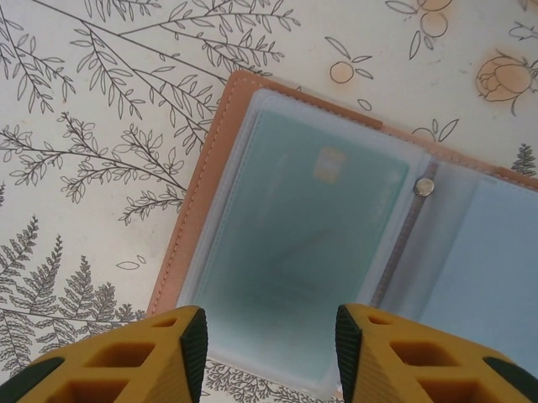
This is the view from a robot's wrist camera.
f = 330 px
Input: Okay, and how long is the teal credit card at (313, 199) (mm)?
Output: It comes to about 88 mm.
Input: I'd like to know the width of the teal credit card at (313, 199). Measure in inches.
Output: 2.1 in, roughly.
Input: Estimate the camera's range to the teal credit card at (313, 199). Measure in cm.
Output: Looks like 11.5 cm.
